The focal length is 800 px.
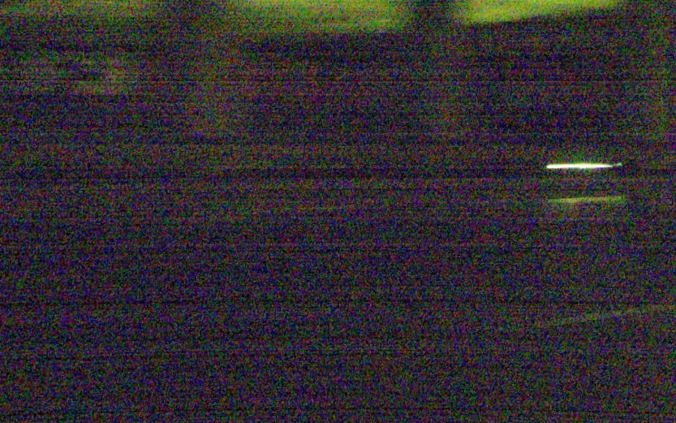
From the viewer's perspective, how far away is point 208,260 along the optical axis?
8.65m

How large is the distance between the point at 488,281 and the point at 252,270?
2323 mm

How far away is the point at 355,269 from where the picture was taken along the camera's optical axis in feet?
27.1

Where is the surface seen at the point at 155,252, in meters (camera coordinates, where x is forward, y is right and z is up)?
(8.79, -1.96, -0.41)

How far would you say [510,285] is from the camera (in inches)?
297

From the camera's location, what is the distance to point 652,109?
47.3 feet

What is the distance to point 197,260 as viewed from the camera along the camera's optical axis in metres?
8.62

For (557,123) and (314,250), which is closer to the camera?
(314,250)

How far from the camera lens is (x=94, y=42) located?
34.2m

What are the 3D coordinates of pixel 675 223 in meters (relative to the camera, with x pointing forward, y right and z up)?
(12.57, 5.37, -0.19)

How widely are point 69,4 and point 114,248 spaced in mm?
15689

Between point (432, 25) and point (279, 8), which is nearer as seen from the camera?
point (432, 25)

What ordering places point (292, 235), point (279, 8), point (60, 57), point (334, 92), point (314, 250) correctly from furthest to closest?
1. point (334, 92)
2. point (60, 57)
3. point (279, 8)
4. point (292, 235)
5. point (314, 250)

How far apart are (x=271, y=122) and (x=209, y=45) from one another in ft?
79.8

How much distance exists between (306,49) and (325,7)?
627 inches

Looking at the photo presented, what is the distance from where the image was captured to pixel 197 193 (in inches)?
358

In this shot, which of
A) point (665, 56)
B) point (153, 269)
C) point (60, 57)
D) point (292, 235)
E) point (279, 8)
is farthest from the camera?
point (60, 57)

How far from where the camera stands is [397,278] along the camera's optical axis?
785 centimetres

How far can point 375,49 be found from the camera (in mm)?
36859

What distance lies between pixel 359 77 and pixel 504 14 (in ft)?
44.9

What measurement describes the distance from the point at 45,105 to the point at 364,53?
14.5m

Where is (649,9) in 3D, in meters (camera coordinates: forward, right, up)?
(14.31, 5.77, 3.59)
